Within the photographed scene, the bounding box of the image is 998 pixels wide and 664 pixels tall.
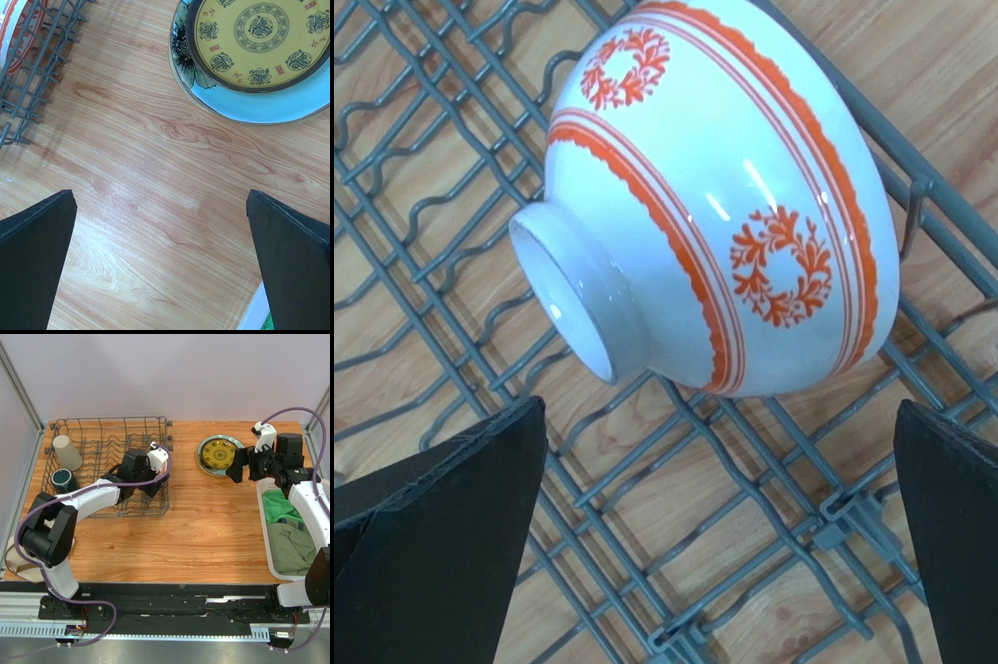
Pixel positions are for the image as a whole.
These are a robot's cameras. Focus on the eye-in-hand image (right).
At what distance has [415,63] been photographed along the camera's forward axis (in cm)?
27.4

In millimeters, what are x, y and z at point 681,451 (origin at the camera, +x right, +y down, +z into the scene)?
(6, 46, 238)

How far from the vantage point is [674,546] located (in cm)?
22.9

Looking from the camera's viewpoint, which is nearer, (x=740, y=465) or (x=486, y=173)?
(x=740, y=465)

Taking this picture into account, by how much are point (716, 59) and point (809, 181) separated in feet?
0.104

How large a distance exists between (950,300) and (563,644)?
0.198m

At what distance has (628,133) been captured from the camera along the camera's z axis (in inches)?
5.13

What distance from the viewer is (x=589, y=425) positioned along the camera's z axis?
0.820 ft

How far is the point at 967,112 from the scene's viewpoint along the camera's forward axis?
0.676ft

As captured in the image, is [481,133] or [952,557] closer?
[952,557]

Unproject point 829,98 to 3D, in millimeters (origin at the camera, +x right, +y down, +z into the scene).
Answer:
(33, -47, 121)

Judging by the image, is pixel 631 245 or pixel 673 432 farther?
pixel 673 432

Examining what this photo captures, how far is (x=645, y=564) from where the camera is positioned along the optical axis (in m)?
0.242

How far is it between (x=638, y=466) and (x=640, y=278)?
127mm

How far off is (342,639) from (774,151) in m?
0.103

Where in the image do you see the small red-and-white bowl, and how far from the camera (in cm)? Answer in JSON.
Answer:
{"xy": [720, 205], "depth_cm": 12.3}

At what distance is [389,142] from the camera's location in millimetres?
289

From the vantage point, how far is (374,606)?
78mm
